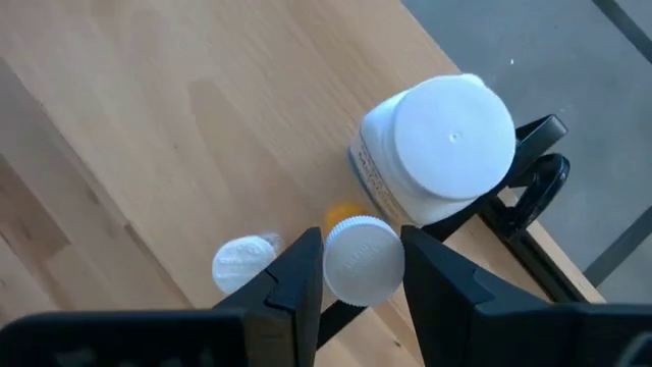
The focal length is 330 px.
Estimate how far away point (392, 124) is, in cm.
9.9
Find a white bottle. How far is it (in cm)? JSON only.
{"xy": [433, 147], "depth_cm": 9.9}
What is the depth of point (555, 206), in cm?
122.1
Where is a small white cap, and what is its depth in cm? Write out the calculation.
Position in the image: (246, 255)
Edges: (214, 279), (266, 240)
Span in pixels = sqrt((266 - 214)**2 + (279 - 240)**2) = 65 px
True span ~ 2.0 cm
Distance = focal length * true span / span in pixels = 330 * 2.0 / 65 = 10.2 cm
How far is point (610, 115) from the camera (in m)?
1.285
